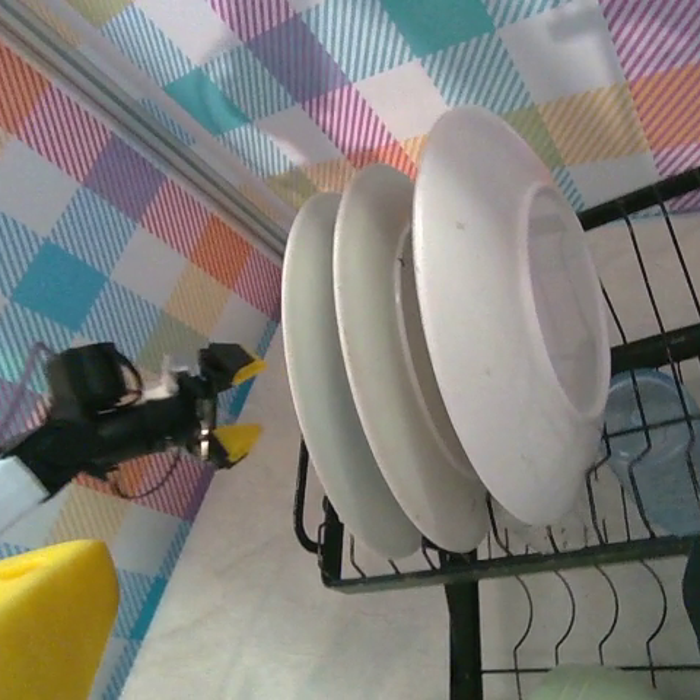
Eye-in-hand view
If the robot grabbed at the view's centre and missed the translucent grey-blue tumbler seen at 668,452, which way should the next attempt move, left or right?
right
In an image editor, if I drag the translucent grey-blue tumbler seen at 668,452 horizontally until it overlaps the gripper, which direction, right or left, do I drag?
left
Which way should the outermost white-backed round plate seen at 508,321 slide to get closer to the centre of the photo, right or left?
left
